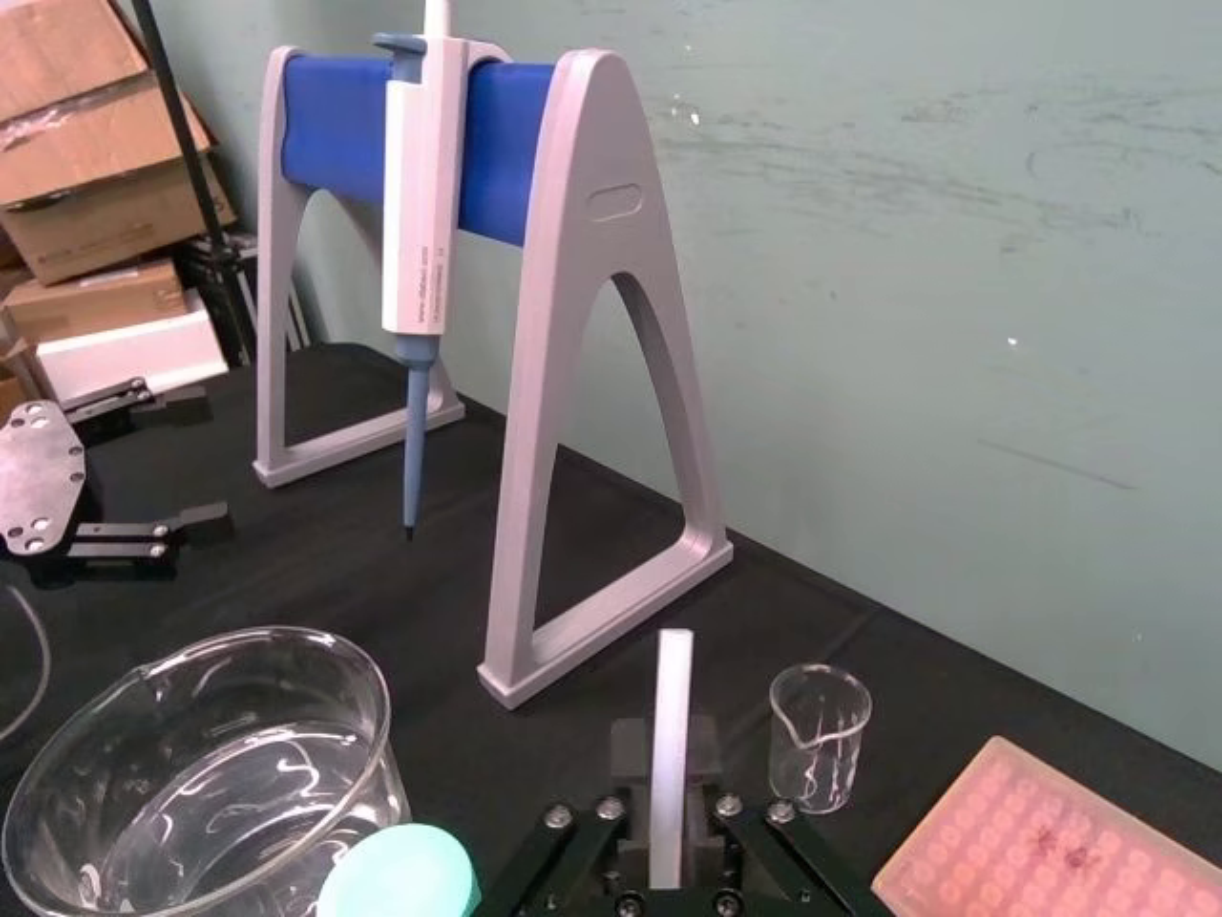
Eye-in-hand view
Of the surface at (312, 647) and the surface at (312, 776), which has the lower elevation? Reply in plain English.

It's the surface at (312, 776).

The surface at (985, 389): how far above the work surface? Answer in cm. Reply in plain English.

It's 1.5 centimetres up.

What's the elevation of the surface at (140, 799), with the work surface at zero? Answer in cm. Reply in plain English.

Its height is 8.7 centimetres.

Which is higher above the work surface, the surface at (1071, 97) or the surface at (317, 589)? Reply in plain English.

It's the surface at (1071, 97).

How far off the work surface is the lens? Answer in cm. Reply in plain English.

The camera is at 28.9 centimetres.

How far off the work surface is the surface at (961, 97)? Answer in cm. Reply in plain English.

Its height is 22.2 centimetres.

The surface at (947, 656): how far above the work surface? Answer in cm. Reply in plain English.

Its height is 0.0 centimetres.

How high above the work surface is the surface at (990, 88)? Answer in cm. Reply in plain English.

It's 22.9 centimetres up.

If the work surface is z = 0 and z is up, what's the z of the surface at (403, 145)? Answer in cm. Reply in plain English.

It's 24.2 centimetres up.

